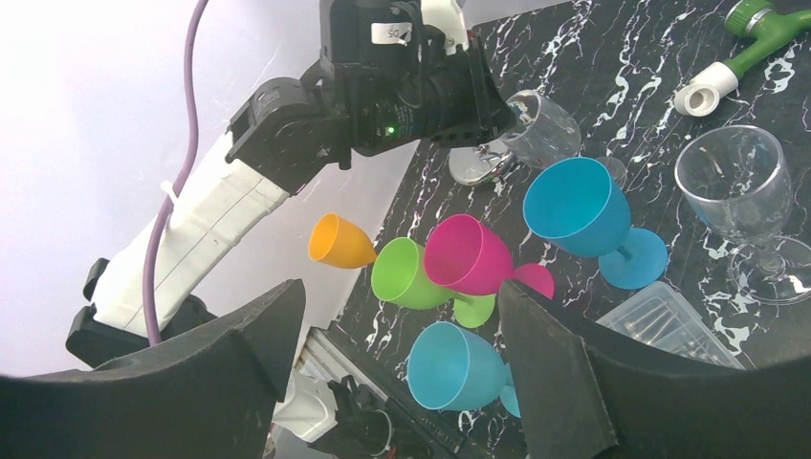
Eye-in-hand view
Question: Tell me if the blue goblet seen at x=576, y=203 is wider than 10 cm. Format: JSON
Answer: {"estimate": false}

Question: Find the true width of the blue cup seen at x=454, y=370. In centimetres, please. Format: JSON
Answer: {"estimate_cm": 10.1}

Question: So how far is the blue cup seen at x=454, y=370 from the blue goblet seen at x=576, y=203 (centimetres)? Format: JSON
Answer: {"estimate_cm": 22.2}

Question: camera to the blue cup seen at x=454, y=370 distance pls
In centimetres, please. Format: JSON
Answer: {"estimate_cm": 45.8}

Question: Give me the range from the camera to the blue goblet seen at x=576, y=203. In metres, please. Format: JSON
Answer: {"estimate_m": 0.427}

